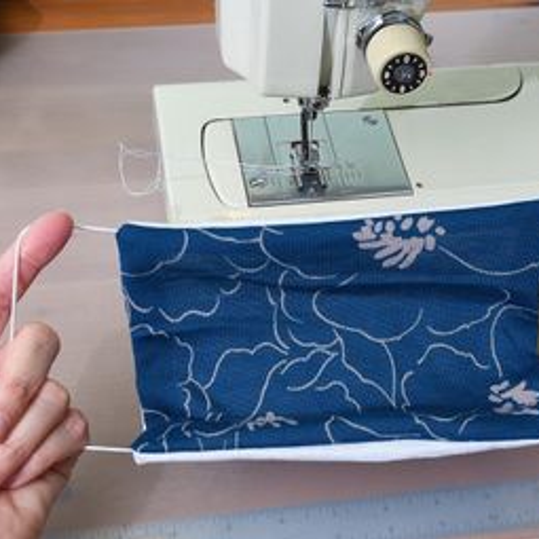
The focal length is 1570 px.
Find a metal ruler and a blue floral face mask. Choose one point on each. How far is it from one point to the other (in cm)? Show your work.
Metal ruler: at (360, 523), depth ≈ 76.5 cm
Blue floral face mask: at (341, 332), depth ≈ 77.6 cm
Offset in the image plane ≈ 9.3 cm
Depth offset = 77.6 - 76.5 = 1.1 cm
Distance = √(offset in the image plane² + depth offset²) = √(9.3² + 1.1²) = 9.4 cm
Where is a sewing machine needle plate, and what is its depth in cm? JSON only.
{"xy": [339, 157], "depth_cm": 83.2}
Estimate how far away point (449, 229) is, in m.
0.76
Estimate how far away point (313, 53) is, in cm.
74.5
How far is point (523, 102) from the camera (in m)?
0.88
